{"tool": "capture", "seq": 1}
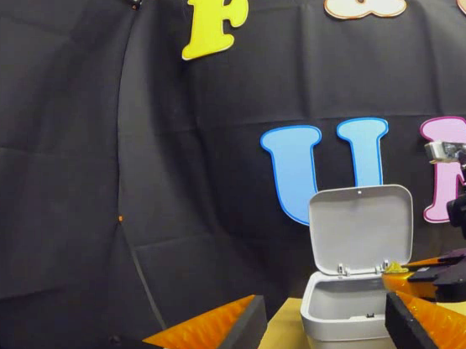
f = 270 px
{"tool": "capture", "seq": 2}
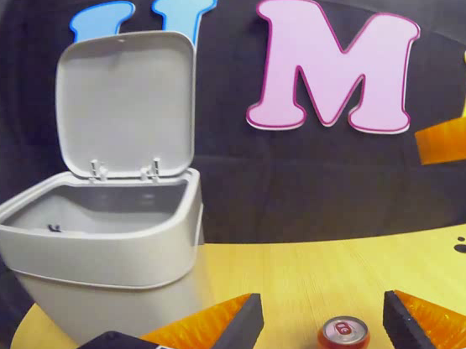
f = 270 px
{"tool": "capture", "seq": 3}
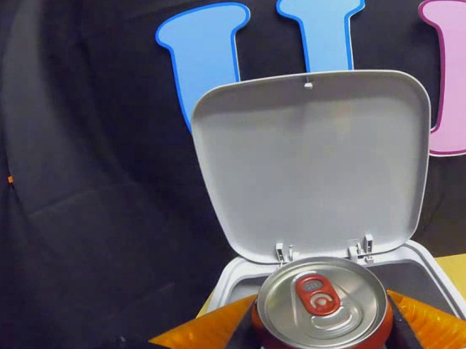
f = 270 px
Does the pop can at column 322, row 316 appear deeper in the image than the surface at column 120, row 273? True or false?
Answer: False
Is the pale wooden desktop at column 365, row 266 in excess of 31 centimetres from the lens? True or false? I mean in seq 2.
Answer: True
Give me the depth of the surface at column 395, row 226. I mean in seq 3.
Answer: 22 centimetres
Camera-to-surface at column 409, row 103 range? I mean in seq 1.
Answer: 54 centimetres
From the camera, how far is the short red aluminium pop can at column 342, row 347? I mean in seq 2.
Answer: 21 centimetres
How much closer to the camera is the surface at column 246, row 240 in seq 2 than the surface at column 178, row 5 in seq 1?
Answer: 13 centimetres
